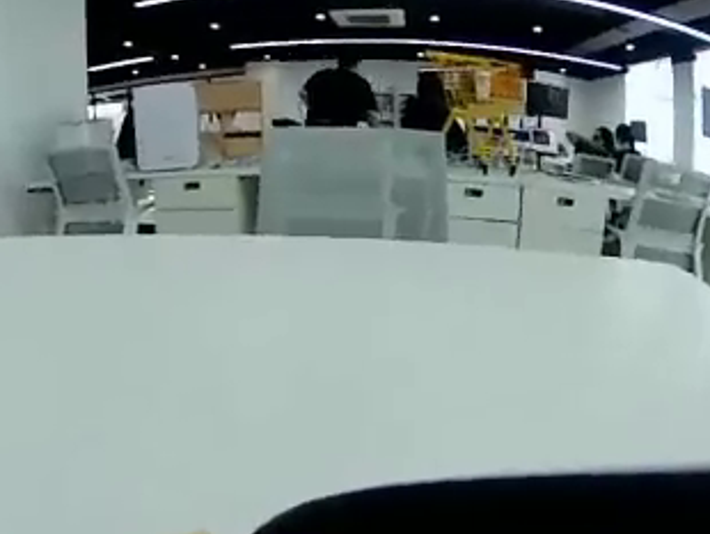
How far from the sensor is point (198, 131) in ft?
6.784

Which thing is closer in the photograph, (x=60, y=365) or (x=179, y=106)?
(x=60, y=365)

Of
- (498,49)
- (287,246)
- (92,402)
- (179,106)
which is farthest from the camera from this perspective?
(498,49)

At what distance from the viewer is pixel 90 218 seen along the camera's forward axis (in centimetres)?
205.5

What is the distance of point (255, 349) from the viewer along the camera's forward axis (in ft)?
1.104

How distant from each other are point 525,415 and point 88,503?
23.9 cm

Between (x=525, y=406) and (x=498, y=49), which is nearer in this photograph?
(x=525, y=406)

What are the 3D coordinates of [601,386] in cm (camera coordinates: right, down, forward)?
(17.8, 7.7, 30.3)

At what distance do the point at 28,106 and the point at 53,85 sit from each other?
282 millimetres

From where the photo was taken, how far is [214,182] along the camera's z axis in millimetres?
2012

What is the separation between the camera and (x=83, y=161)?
198.2 cm

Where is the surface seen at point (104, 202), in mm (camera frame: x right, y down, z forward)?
(-1170, -325, 2057)

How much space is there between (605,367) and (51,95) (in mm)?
3135

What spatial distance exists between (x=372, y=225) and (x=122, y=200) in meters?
1.374

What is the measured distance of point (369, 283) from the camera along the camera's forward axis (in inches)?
19.63

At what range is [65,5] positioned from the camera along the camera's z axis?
7.963ft

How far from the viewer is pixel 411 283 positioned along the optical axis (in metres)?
0.510

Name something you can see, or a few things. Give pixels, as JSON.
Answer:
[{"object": "black data cable", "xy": [603, 507]}]
